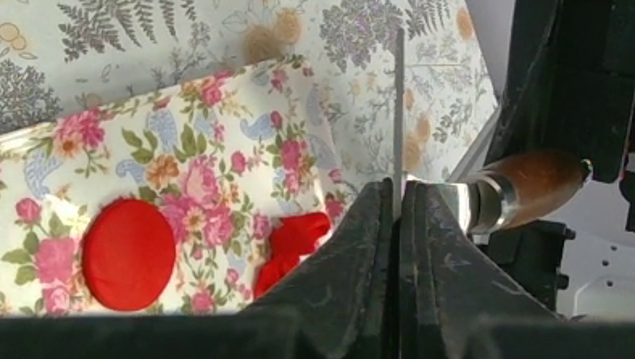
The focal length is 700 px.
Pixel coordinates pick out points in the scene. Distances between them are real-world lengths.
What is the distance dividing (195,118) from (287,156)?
0.095 meters

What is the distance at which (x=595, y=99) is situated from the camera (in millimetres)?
300

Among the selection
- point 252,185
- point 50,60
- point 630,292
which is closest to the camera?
point 50,60

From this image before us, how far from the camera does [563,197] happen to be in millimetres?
260

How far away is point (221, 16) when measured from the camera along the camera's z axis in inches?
19.97

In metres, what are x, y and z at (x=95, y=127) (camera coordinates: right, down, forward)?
(-0.127, -0.031, 0.423)

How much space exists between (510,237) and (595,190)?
35.8cm

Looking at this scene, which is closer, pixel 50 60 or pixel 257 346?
pixel 257 346

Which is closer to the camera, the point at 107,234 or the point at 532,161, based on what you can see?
the point at 532,161

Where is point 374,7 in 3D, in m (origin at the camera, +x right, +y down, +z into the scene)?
(0.057, -0.169, 0.666)

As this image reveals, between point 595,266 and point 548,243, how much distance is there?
0.044 meters

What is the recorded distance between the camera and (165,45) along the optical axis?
0.467 meters

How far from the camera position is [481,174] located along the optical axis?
0.221m

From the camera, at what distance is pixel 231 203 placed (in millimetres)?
501

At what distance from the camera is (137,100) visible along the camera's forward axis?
1.406ft

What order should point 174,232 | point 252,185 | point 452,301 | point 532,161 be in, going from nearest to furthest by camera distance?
point 452,301 < point 532,161 < point 174,232 < point 252,185

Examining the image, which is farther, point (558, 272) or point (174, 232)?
point (558, 272)

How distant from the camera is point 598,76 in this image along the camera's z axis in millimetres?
299

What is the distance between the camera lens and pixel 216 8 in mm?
504

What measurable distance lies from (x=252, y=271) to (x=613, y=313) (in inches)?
11.54

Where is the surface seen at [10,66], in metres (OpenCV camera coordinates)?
(-0.161, -0.061, 0.388)

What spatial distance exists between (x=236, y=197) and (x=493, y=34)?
48.7 cm
